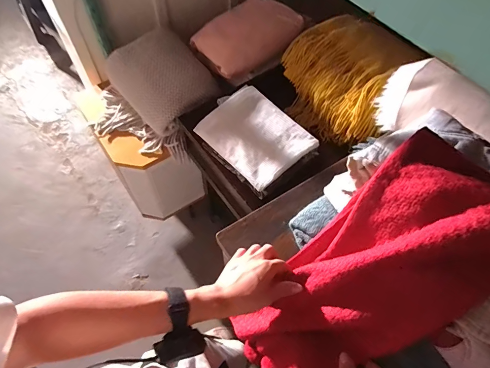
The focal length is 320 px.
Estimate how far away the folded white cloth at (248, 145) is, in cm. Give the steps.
Edge pixels: (218, 99), (290, 167)
Actual size ≈ 26.3 cm
Size in the image = sqrt((290 - 218)^2 + (167 - 99)^2) = 99 px
Distance = focal length * actual size / size in the image = 320 * 26.3 / 99 = 85.0 cm
